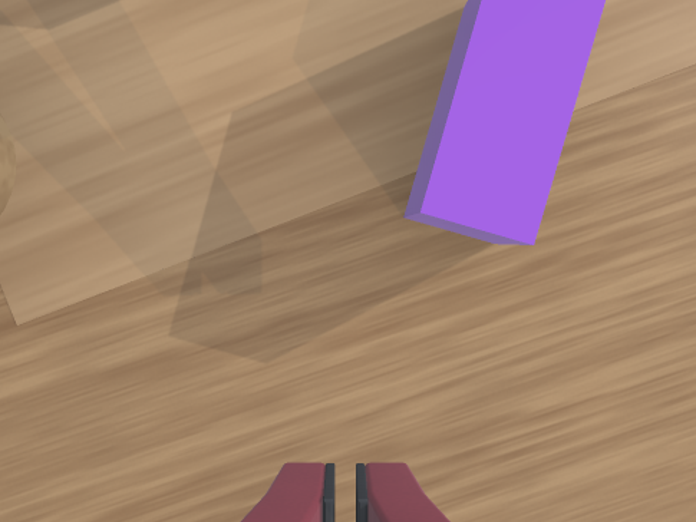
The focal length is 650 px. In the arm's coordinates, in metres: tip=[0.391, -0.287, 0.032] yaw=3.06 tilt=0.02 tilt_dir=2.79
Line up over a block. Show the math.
Block: at (507, 101)
Where the gripper would land: (342, 439)
Error right in the image ≈ 0.037 m
Error up in the image ≈ 0.088 m
Image right, in the arm's axes = (cos(yaw), sin(yaw)) = (cos(3.06), sin(3.06)) = (-0.997, 0.082)
Image up, in the arm's axes = (-sin(yaw), cos(yaw)) = (-0.082, -0.997)
Move = error right × image right + error up × image up = 0.037 × (-0.997, 0.082) + 0.088 × (-0.082, -0.997) = (-0.044, -0.085) m
Target = tip + move = (0.391, -0.287) + (-0.044, -0.085) = (0.347, -0.372) m
Distance to move = √((-0.044)² + (-0.085)²) = 0.096 m
Lined up before moving (within 0.02 m)? 0.096 ≥ 0.02, so no
